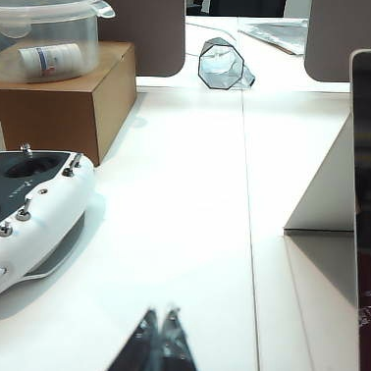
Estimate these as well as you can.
- claw tip to the brown cardboard box at pixel (40, 104) distance: 43.7 centimetres.
